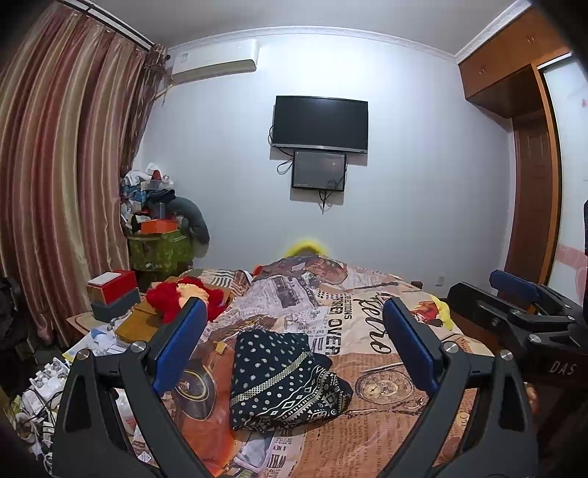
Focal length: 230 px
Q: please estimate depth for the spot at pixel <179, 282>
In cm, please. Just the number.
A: 74.2
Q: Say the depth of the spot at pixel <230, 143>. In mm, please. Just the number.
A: 1739
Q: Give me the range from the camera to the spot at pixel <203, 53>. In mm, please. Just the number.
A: 1449
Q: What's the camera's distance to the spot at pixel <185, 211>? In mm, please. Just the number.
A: 1640
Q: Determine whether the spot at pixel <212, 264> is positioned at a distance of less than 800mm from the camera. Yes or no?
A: No.
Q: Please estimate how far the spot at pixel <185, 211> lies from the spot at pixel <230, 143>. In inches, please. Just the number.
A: 26.7
